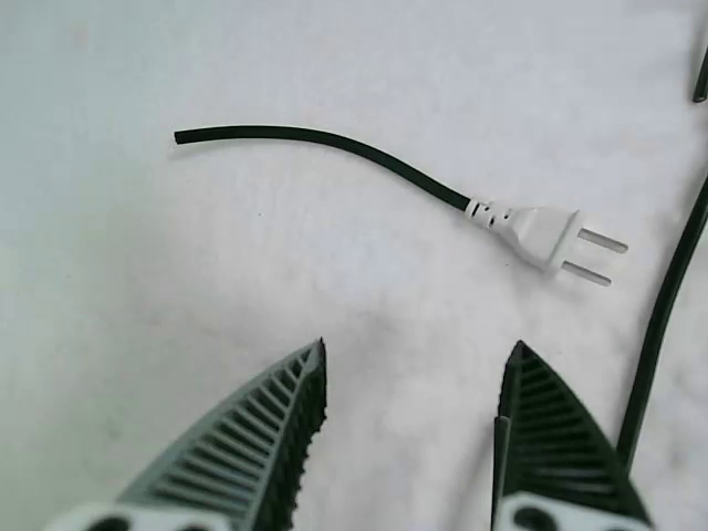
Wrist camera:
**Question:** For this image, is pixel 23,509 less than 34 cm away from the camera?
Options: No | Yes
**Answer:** Yes

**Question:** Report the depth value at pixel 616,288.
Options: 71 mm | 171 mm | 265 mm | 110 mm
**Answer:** 171 mm

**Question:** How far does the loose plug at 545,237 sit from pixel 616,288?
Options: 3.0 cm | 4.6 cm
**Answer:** 3.0 cm

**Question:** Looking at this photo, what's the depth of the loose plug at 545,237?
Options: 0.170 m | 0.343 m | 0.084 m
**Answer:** 0.170 m

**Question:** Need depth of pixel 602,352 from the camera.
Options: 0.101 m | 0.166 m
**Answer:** 0.166 m

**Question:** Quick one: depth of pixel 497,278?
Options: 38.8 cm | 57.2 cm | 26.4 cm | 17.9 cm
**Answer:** 17.9 cm

